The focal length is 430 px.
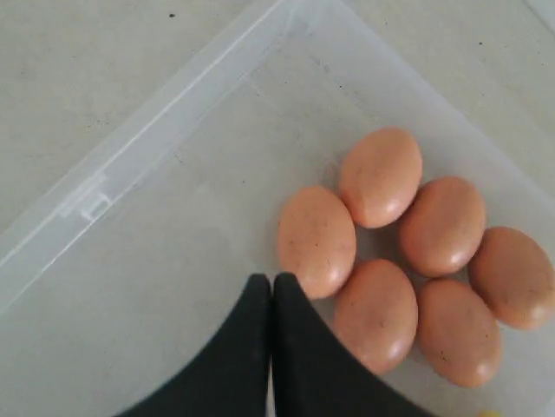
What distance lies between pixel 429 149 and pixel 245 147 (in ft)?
0.388

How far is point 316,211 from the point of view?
214mm

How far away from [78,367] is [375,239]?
7.01 inches

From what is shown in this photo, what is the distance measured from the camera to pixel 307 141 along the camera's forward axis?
26.5 cm

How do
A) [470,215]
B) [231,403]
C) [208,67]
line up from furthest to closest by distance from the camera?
[208,67] → [470,215] → [231,403]

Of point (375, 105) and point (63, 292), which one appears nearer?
point (63, 292)

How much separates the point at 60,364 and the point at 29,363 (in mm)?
15

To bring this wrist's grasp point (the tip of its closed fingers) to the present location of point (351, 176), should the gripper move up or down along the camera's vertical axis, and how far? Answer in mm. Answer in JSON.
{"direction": "up", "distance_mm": 39}

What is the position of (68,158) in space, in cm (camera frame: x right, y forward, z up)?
(-11.8, 24.4, 1.8)

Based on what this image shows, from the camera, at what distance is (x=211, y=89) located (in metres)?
0.261

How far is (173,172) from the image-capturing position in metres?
0.250

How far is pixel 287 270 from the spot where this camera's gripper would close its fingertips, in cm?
8.9

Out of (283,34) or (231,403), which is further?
(283,34)

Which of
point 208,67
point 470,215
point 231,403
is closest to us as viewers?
point 231,403

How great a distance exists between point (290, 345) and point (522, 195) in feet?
0.836

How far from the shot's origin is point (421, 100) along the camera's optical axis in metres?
0.281

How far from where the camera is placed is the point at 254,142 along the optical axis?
260 mm

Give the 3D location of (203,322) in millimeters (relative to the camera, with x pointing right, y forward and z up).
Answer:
(-40, 238, -73)

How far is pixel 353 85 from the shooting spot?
27.4 centimetres

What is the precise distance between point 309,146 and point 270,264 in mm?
76

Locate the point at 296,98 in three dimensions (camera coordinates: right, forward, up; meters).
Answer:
(0.013, 0.268, 0.058)

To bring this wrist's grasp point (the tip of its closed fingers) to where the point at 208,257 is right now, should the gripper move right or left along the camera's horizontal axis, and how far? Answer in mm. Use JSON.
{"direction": "left", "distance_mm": 38}

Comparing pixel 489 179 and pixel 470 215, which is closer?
pixel 470 215

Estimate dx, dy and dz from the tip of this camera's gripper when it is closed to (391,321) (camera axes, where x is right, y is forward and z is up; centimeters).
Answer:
(5.6, 8.6, -3.0)

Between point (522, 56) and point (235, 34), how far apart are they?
0.198m

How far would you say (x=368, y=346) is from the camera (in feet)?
0.680

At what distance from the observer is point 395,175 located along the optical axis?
220mm
